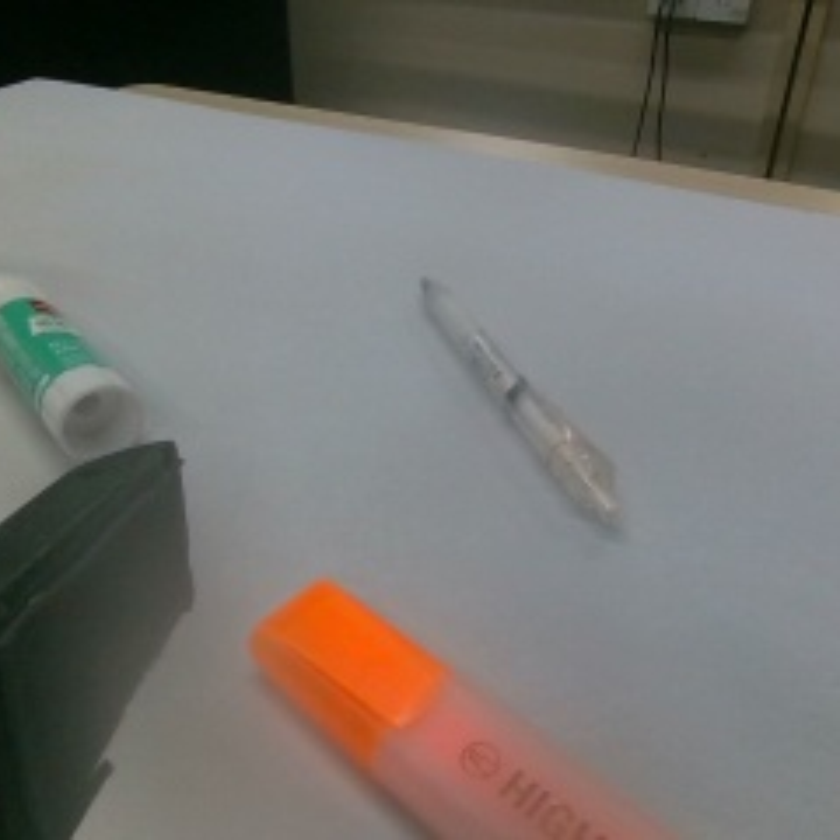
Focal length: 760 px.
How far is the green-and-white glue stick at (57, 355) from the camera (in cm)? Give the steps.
Real span ≈ 2.6 cm
Edges: (17, 393), (81, 333)
Apparent span = √((81 - 17)² + (393 - 333)²) = 88 px
Depth = focal length · real span / apparent span = 760 · 2.6 / 88 = 22.5 cm
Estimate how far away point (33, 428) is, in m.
0.239
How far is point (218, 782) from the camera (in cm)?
14.8
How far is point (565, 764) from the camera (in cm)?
13.9
